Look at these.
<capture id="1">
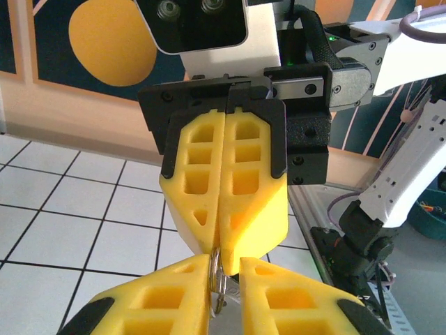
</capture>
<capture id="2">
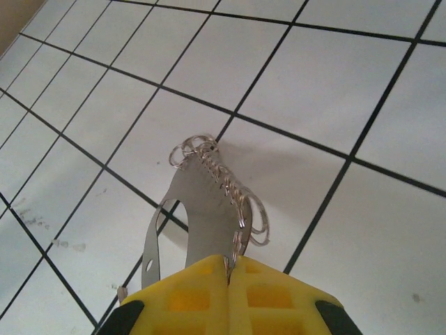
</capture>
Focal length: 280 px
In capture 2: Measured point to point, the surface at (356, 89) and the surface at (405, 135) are 4.8 cm apart.
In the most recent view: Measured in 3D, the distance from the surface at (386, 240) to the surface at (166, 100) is 21.9 cm.
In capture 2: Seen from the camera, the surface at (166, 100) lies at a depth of 27.4 cm.
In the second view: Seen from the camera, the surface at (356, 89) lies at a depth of 19.8 cm.
